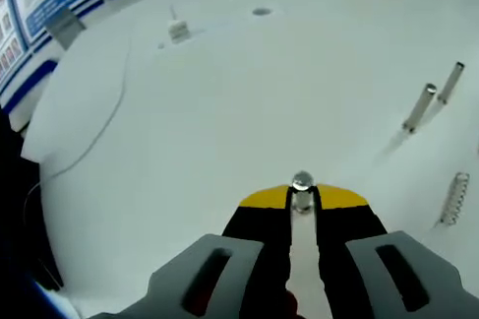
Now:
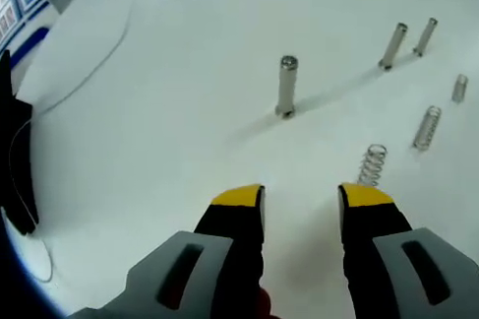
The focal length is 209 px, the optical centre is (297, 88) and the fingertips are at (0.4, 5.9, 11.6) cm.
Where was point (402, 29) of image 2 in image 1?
[430, 90]
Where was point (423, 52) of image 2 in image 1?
[448, 99]
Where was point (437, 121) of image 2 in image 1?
[465, 189]
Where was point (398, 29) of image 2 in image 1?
[426, 90]
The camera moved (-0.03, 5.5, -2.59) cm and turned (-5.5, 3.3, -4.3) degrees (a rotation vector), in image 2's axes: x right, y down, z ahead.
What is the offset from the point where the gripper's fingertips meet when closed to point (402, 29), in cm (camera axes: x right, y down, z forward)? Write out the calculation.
Same point in image 1: (430, 90)
Lens distortion: too large to triangulate
Depth by eye ≈ 18.6 cm
Right of the camera ≈ 10.6 cm
Down from the camera ≈ -6.0 cm
Offset = (right, down, depth) - fingertips = (10.6, -6.0, 18.6) - (0.4, 5.9, 11.6) = (10.2, -11.9, 7.0) cm
Between the fingers? no
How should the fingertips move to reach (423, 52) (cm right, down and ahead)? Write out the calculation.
Same point in image 1: (448, 99)
Lens distortion: too large to triangulate
Depth by eye ≈ 25.8 cm
Right of the camera ≈ 18.0 cm
Down from the camera ≈ -5.1 cm
Offset = (right, down, depth) - fingertips = (18.0, -5.1, 25.8) - (0.4, 5.9, 11.6) = (17.6, -11.0, 14.2) cm
Between the fingers? no
